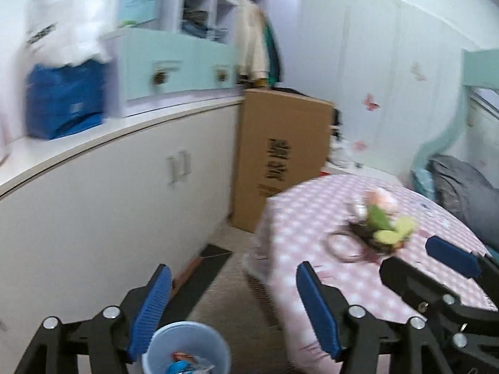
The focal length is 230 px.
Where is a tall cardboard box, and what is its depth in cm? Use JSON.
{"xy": [278, 161], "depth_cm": 111.8}
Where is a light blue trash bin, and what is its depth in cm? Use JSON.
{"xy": [187, 360], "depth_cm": 63.9}
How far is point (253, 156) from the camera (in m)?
1.161
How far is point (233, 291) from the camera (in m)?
1.027
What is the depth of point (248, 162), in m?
1.190
